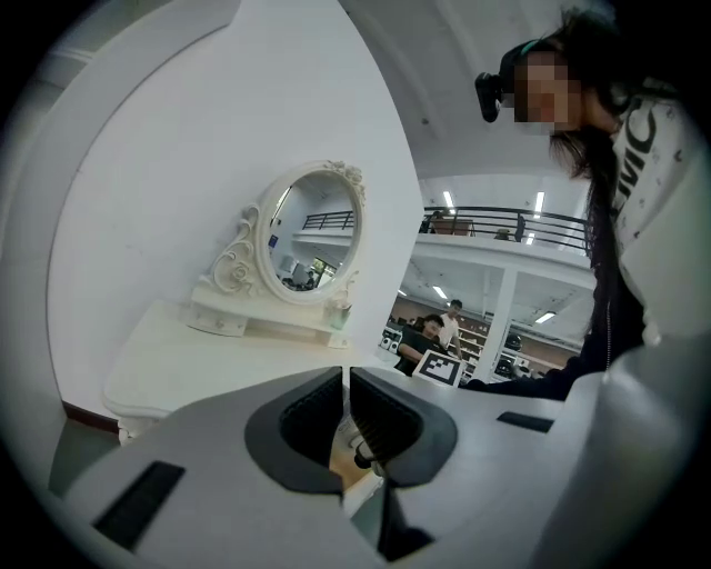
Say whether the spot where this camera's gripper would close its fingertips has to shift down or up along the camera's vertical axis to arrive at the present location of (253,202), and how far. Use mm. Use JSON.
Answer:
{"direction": "up", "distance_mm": 345}

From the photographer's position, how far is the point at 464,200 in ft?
13.55

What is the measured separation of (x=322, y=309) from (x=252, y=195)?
0.57m

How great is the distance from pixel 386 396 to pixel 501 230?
4.02 m

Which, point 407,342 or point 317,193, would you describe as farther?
point 407,342

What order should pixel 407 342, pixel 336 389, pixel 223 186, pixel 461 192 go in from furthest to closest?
pixel 461 192, pixel 407 342, pixel 223 186, pixel 336 389

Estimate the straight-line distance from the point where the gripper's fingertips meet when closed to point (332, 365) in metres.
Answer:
0.54

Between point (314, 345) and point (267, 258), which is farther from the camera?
point (314, 345)

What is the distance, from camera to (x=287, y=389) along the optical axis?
0.07 metres

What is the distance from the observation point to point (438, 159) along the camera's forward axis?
349.3cm

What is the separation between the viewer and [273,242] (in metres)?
0.60

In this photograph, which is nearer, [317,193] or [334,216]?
[317,193]

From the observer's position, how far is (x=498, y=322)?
2.01 metres

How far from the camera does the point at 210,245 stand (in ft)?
1.48

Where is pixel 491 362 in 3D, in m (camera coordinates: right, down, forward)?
(2.000, 1.136, 1.888)

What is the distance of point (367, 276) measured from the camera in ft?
3.25

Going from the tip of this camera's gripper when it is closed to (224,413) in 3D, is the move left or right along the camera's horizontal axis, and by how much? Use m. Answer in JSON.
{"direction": "left", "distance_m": 0.059}

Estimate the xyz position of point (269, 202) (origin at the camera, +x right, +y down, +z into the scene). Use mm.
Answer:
(-292, -285, 515)

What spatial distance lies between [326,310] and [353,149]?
0.84m

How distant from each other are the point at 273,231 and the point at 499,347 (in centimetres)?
297.8

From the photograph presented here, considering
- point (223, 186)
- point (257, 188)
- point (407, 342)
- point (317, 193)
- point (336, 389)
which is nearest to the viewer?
point (336, 389)

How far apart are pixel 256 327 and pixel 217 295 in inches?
6.60

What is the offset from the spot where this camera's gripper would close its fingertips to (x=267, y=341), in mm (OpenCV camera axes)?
(-310, 148, 424)

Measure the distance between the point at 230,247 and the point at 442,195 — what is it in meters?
5.69

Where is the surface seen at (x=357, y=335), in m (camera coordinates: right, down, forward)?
(0.024, 0.326, 1.053)

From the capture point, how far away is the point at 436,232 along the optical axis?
3.42 meters

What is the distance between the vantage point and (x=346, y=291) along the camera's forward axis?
2.878ft
